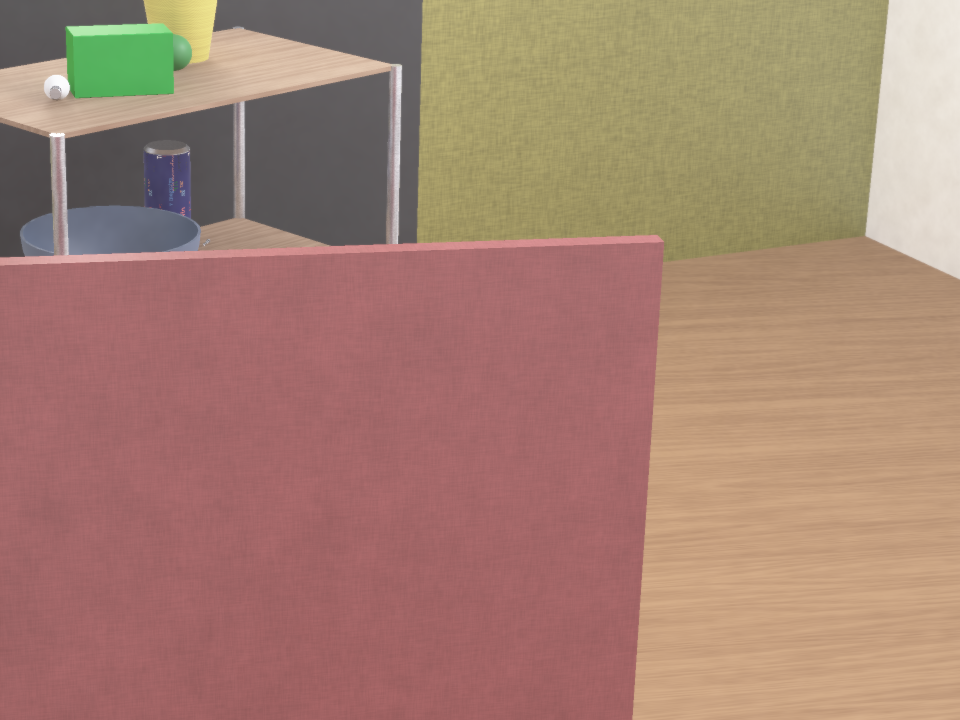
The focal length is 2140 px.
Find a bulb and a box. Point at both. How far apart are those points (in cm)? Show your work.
Bulb: at (56, 87), depth ≈ 218.4 cm
Box: at (119, 60), depth ≈ 222.1 cm
Difference across the image ≈ 6.7 cm
Depth difference = 222.1 − 218.4 = 3.7 cm
Distance = √(difference across the image² + depth difference²) = √(6.7² + 3.7²) = 7.7 cm
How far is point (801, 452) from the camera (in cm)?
432.1
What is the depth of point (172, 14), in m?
2.360
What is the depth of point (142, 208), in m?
2.399
